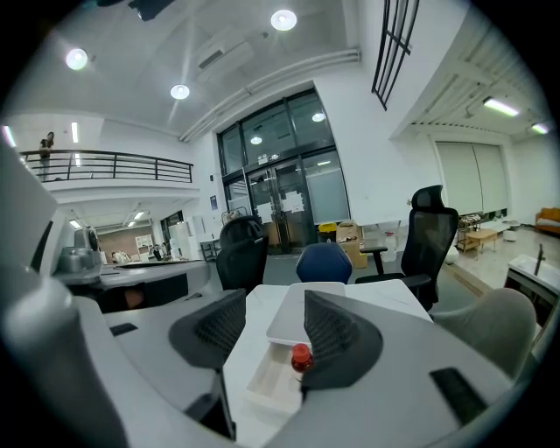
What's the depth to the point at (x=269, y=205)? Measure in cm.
354.0cm
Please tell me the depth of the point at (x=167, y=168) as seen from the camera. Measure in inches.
131.0in
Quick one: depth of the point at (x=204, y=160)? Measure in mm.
3888mm
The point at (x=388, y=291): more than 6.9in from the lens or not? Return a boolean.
True
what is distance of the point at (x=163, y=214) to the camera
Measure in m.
5.090m
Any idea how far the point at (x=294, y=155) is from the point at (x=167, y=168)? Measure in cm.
395.5cm
